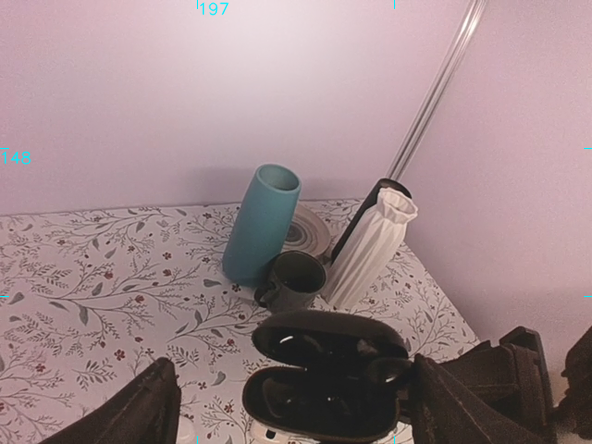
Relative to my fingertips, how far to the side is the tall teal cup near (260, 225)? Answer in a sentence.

With respect to the gripper tips, the lateral displacement of the tall teal cup near (260, 225) is 0.049m to the left.

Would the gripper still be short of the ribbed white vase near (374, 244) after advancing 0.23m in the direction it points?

Yes

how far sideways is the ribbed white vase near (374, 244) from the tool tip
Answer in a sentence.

Laterally, the ribbed white vase near (374, 244) lies away from the gripper tips by 0.126m to the right.

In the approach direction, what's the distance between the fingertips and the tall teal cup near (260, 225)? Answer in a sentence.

The remaining forward travel before the fingers are even with the tall teal cup near (260, 225) is 0.356m.

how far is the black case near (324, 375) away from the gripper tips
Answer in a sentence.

The black case near (324, 375) sits 0.010m from the gripper's fingertips.

